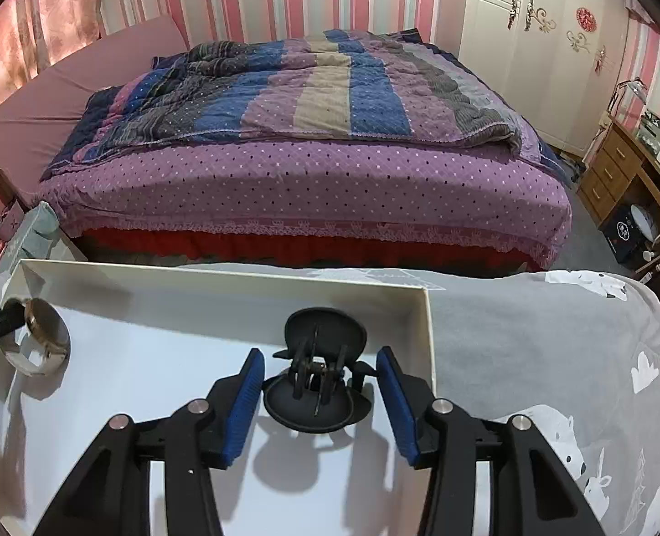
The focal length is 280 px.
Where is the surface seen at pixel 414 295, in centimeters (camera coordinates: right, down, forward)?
(3.9, 1.3, 12.6)

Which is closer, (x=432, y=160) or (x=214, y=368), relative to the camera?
(x=214, y=368)

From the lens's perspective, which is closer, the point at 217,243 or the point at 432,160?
the point at 432,160

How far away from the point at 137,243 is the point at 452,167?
112.4 centimetres

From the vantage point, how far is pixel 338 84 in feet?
2.811

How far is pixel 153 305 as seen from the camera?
0.141m

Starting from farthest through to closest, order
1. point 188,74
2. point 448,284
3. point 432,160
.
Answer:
point 188,74 → point 432,160 → point 448,284

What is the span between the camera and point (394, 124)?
679 mm

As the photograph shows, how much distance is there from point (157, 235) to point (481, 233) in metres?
1.101

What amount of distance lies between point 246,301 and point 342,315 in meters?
0.056

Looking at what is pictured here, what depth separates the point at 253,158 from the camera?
0.695 meters

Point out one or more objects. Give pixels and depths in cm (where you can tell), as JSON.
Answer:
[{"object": "tray", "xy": [227, 279], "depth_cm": 12.6}, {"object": "wooden desk", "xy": [628, 163]}]

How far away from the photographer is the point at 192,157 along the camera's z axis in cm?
70.8

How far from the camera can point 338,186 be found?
0.708 meters

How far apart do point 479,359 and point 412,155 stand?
66.0cm

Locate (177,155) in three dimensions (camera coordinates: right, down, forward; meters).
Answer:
(-0.459, -0.347, 0.715)

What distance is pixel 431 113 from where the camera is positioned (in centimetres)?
70.9

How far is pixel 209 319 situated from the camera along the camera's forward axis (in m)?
0.141
